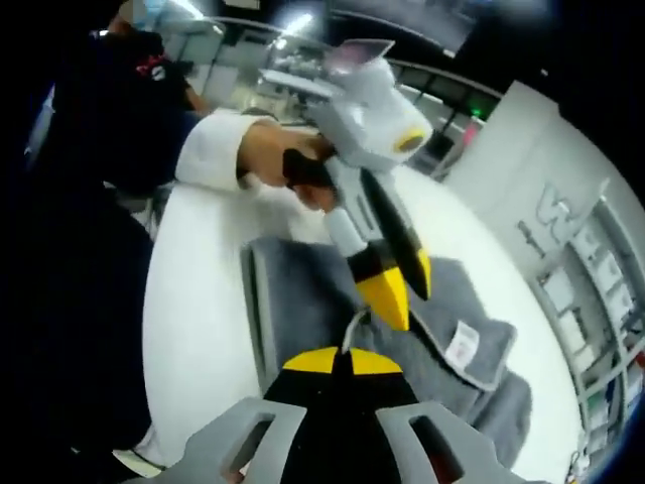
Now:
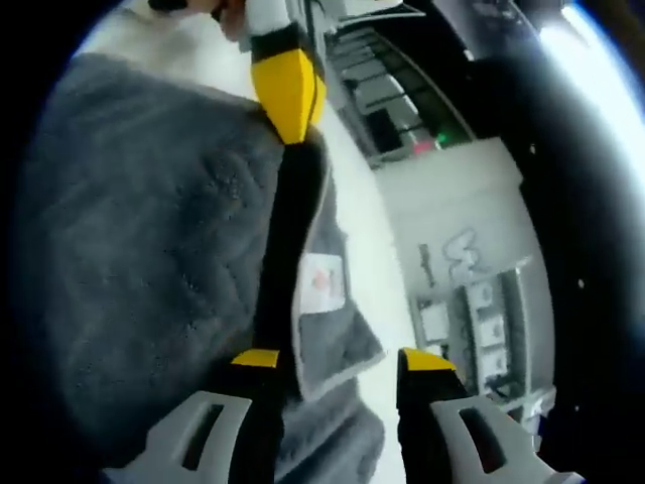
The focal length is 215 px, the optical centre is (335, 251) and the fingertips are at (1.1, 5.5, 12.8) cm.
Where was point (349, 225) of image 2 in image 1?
[455, 250]
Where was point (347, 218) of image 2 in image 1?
[447, 241]
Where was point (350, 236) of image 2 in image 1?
[459, 258]
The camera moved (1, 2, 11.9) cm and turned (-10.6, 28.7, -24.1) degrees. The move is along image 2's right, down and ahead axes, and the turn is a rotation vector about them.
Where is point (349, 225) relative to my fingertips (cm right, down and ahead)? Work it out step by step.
In image 1: (455, 250)
Lens distortion: too large to triangulate
Depth: about 36.1 cm
Right of the camera: about 2.2 cm
Down from the camera: about -4.3 cm
Offset = (right, down, depth) - fingertips = (2.2, -4.3, 36.1) - (1.1, 5.5, 12.8) = (1.1, -9.8, 23.3) cm
Between the fingers? no
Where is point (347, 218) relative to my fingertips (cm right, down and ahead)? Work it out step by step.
In image 1: (447, 241)
Lens distortion: too large to triangulate
Depth: about 36.4 cm
Right of the camera = (x - centre x) * depth / focal length = (347 - 335) * 36.4 / 215 = 2.0 cm
Down from the camera = (y - centre y) * depth / focal length = (218 - 251) * 36.4 / 215 = -5.6 cm
Offset = (right, down, depth) - fingertips = (2.0, -5.6, 36.4) - (1.1, 5.5, 12.8) = (0.9, -11.1, 23.6) cm
Between the fingers? no
